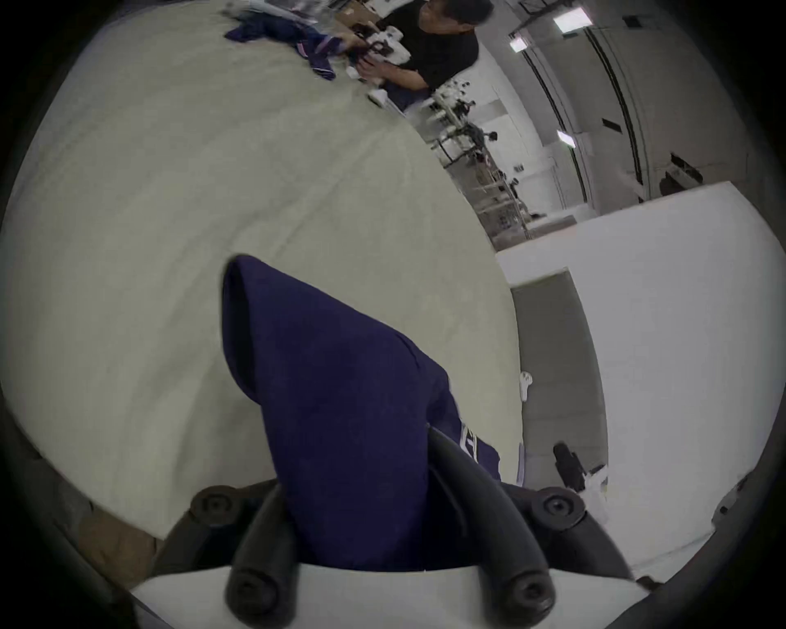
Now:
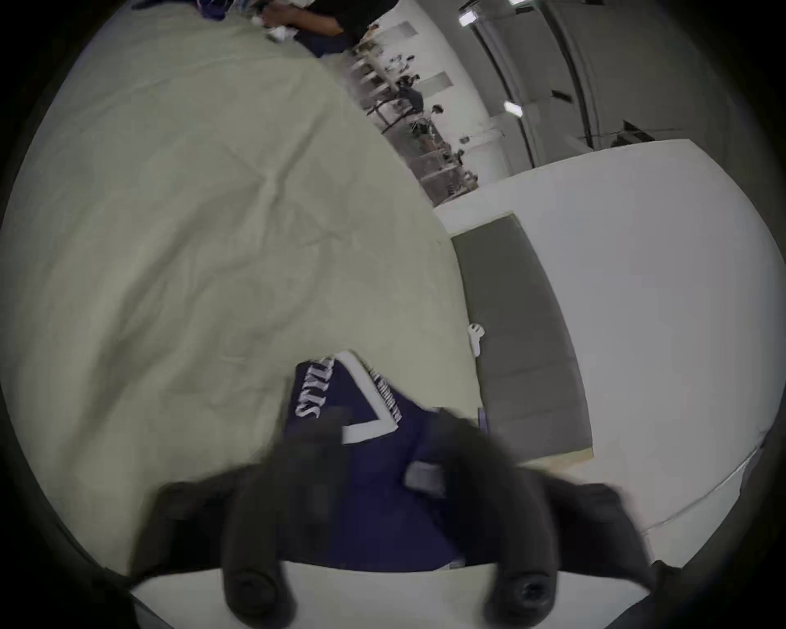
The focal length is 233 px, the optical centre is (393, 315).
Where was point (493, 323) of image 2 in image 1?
[541, 373]
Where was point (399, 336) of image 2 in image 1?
[477, 397]
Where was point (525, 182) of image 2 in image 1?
[580, 238]
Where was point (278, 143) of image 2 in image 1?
[413, 264]
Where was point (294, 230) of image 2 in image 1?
[431, 340]
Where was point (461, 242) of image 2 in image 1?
[519, 294]
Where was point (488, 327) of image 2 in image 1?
[536, 376]
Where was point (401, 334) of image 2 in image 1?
[478, 395]
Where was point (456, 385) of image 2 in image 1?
[503, 423]
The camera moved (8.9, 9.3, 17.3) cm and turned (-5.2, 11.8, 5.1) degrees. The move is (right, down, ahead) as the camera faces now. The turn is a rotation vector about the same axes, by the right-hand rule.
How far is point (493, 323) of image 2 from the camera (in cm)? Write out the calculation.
Match in image 1: (541, 373)
Lens distortion: too large to triangulate
Depth by eye ≈ 90.2 cm
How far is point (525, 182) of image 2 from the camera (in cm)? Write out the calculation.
Match in image 1: (580, 238)
Lens distortion: too large to triangulate
Depth by eye ≈ 123.6 cm
